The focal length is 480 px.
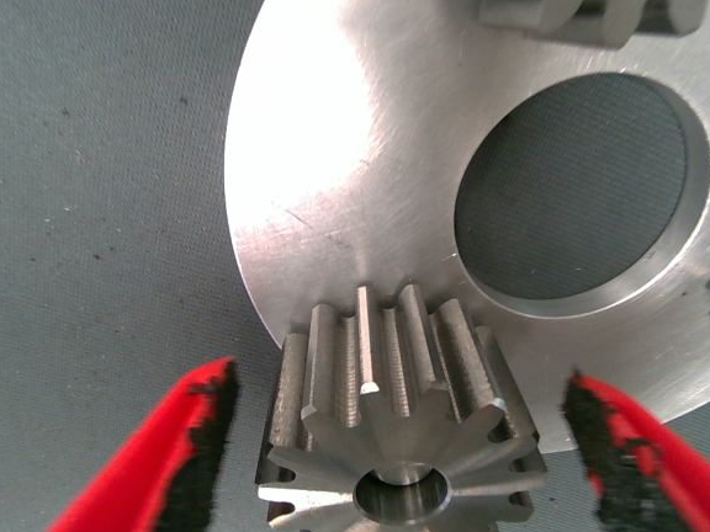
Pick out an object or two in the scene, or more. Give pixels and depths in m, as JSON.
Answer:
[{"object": "round plate", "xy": [324, 190], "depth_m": 0.093}, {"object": "larger gear", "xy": [393, 441], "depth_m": 0.078}]

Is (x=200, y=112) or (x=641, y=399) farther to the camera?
(x=641, y=399)

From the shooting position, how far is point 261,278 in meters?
0.102

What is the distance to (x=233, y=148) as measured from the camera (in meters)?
0.090

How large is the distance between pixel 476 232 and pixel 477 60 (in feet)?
0.118

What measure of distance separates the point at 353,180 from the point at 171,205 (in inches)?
1.53

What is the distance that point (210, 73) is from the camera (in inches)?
3.51

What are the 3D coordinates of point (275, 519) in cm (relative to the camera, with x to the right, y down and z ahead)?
(-1.4, 4.6, 8.6)

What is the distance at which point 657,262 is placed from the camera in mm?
107

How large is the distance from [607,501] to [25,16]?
130mm

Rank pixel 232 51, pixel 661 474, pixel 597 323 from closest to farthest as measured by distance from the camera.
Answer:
pixel 661 474 < pixel 232 51 < pixel 597 323

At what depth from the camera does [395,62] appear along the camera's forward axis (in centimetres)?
8.3

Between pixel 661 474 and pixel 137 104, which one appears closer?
pixel 661 474

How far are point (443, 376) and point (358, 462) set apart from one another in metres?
0.020

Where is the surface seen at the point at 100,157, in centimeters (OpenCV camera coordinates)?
(-5.1, -2.2, 9.6)

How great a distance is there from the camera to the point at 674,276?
0.349 feet

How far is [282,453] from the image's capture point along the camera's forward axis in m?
0.077

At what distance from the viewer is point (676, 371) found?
0.118 metres
